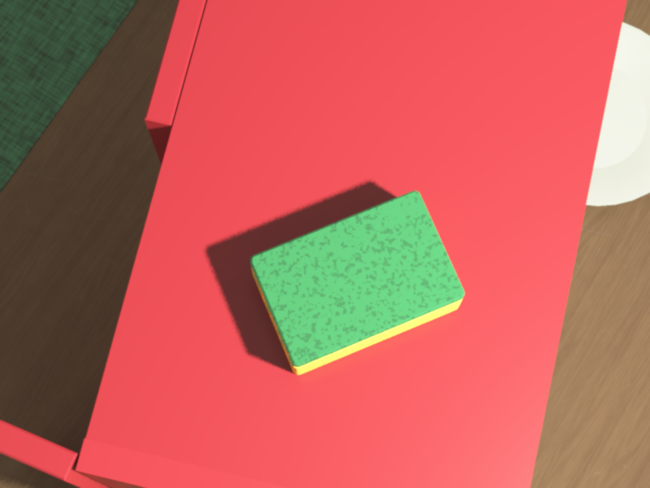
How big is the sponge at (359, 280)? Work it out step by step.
Actual size ~ 8.8 cm
Edges: (271, 317), (443, 245)
Size in pixels = sqrt((443 - 271)**2 + (317 - 245)**2) = 186 px
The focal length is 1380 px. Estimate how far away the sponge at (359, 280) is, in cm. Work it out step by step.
Depth = focal length * actual size / size in pixels = 1380 * 8.8 / 186 = 65.3 cm
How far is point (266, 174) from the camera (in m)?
0.689
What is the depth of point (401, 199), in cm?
65.5
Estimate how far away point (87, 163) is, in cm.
135.7
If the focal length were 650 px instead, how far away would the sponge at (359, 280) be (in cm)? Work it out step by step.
Depth = focal length * actual size / size in pixels = 650 * 8.8 / 186 = 30.8 cm
